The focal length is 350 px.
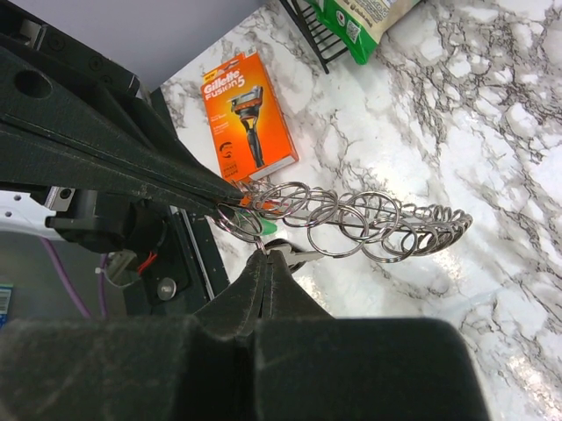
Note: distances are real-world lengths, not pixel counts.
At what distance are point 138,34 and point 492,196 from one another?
544 millimetres

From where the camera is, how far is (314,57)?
1.556 ft

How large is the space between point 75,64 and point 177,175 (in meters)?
0.068

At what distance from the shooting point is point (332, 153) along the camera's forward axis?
1.387ft

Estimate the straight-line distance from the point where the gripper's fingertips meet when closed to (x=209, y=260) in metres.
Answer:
0.324

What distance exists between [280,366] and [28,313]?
698mm

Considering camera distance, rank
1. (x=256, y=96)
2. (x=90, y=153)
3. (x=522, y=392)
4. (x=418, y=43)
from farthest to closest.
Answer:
(x=256, y=96), (x=418, y=43), (x=522, y=392), (x=90, y=153)

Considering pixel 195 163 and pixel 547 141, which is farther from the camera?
pixel 547 141

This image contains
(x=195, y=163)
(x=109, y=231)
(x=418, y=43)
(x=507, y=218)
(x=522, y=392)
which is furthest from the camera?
(x=418, y=43)

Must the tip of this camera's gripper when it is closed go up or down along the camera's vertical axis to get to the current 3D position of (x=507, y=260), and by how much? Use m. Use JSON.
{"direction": "down", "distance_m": 0.025}

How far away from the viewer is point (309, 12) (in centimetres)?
48.4

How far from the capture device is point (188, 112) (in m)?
0.544

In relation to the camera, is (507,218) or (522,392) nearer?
(522,392)

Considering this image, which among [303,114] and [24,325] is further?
[303,114]

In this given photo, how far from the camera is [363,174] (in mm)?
400

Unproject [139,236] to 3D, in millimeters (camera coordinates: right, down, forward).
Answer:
(-185, 31, 442)

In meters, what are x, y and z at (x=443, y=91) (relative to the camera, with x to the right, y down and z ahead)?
(0.181, -0.137, 0.388)

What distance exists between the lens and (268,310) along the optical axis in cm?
8.3

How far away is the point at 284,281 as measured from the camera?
104mm

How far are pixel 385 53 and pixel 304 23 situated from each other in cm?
12.1

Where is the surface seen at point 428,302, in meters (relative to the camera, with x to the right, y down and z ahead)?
(0.142, 0.088, 0.335)

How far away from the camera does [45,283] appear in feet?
1.865

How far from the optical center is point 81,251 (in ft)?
1.815

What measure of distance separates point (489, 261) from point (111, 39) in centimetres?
59.5

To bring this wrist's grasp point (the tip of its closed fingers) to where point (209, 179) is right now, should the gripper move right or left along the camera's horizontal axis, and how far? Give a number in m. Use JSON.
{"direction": "left", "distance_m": 0.024}

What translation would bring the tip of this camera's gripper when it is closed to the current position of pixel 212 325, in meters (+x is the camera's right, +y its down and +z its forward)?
(-0.009, 0.004, -0.078)

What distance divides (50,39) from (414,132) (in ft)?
1.150
